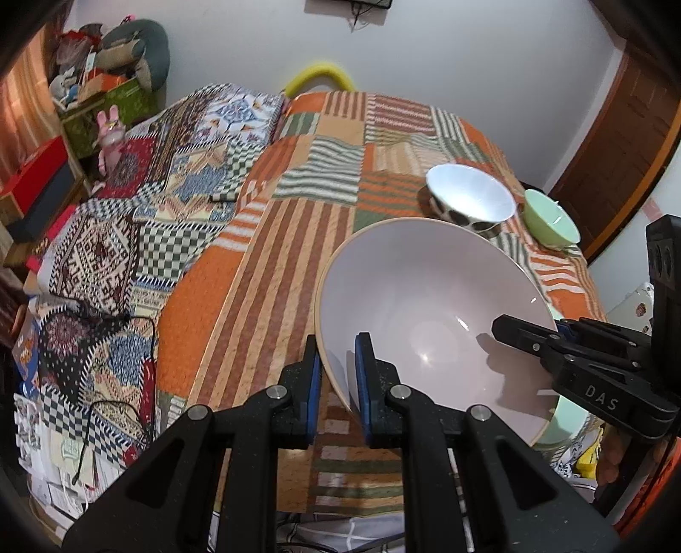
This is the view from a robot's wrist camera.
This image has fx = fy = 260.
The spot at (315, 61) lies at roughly 103.0 centimeters from the camera.
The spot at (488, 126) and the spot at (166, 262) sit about 193.4 centimeters from each other.
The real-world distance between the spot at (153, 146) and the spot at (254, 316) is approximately 62.8 centimeters.
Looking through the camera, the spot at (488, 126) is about 138.3 centimeters away.
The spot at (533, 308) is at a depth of 14.6 centimeters.
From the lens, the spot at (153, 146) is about 50.6 centimeters away.
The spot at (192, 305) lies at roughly 24.5 centimeters from the camera.
